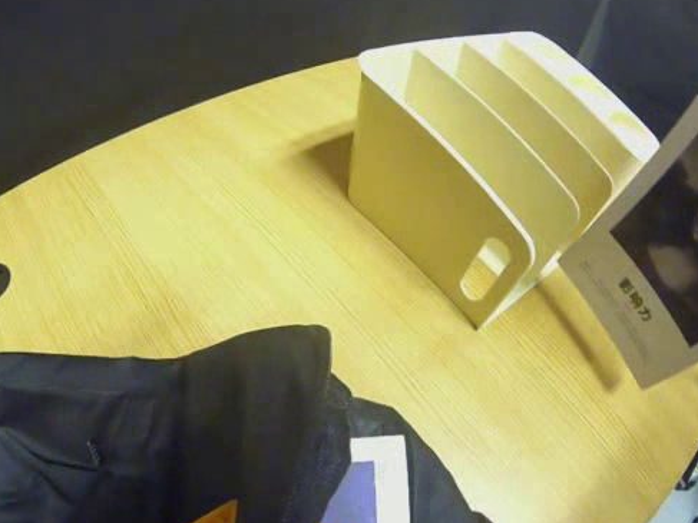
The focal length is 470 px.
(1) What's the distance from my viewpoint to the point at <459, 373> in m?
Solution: 0.404m.
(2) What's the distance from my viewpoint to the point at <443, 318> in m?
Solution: 0.439m.
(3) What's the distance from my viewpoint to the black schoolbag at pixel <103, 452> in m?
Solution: 0.264m.
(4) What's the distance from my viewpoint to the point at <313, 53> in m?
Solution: 0.661m.
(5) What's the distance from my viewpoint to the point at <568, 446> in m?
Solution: 0.375m.
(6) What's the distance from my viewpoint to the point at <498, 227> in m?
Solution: 0.354m.
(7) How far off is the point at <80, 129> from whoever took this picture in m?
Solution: 0.483m.
